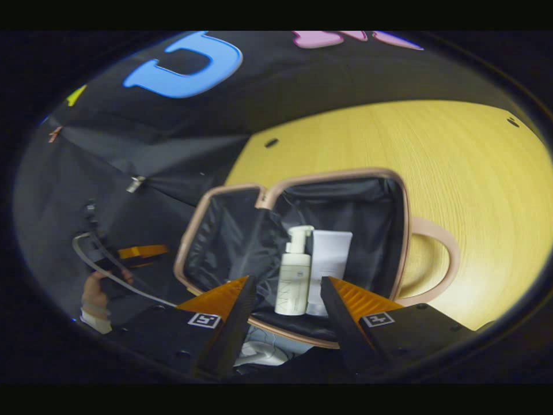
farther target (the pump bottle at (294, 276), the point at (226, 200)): the point at (226, 200)
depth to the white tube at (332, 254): 233 mm
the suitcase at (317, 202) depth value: 282 mm
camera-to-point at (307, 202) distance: 290 mm
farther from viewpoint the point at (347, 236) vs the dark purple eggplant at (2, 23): not in frame
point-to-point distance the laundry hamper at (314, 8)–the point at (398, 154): not visible
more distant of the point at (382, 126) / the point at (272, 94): the point at (272, 94)
